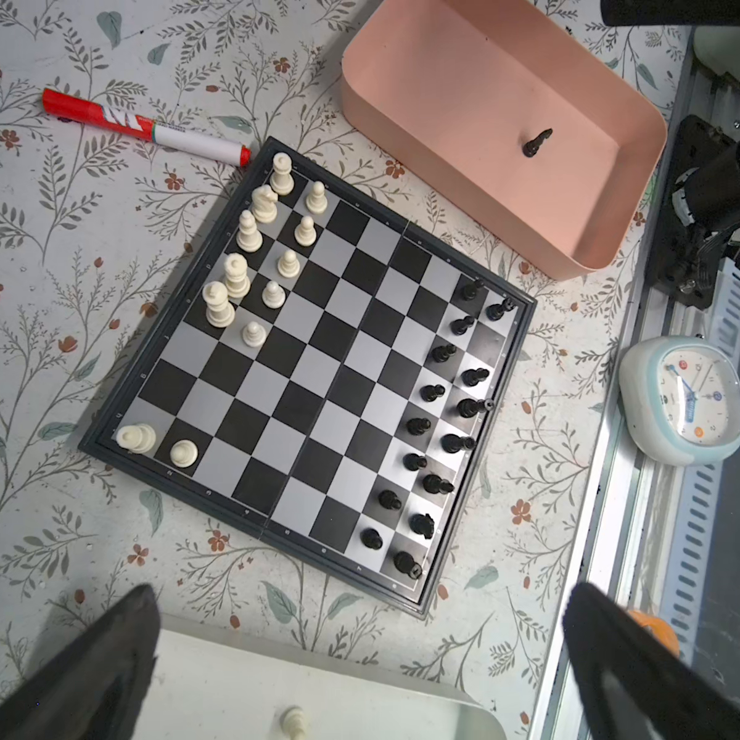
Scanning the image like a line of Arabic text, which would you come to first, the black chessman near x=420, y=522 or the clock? the clock
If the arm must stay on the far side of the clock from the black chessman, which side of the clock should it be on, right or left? right
